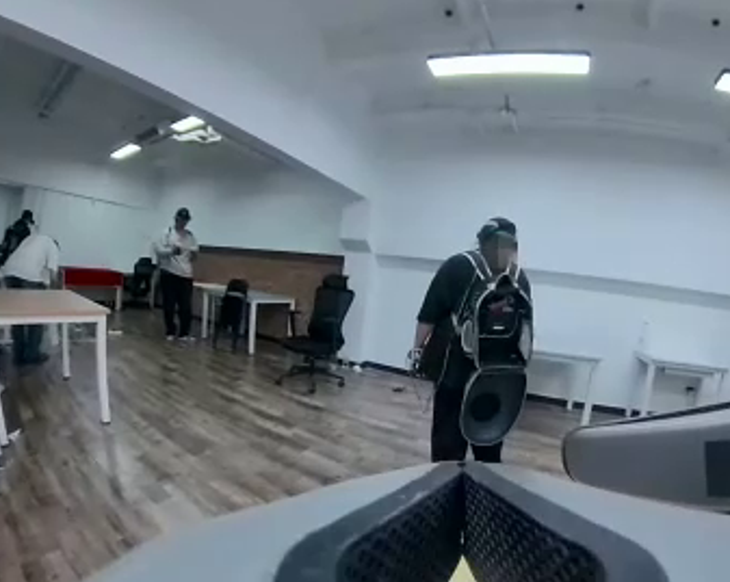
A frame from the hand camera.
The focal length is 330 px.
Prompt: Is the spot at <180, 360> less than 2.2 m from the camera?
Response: nope

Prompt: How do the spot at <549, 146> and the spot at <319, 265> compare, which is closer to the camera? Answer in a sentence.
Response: The spot at <549, 146> is closer to the camera.

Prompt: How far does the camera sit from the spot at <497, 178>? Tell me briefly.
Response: Estimated at 3.57 m.

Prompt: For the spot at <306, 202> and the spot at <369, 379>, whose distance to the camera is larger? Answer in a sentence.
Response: The spot at <306, 202> is the more distant one.

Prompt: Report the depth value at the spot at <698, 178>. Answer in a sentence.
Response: I'd estimate 2.33 m.

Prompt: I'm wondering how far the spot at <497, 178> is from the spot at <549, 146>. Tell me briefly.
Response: Straight line: 0.75 m.

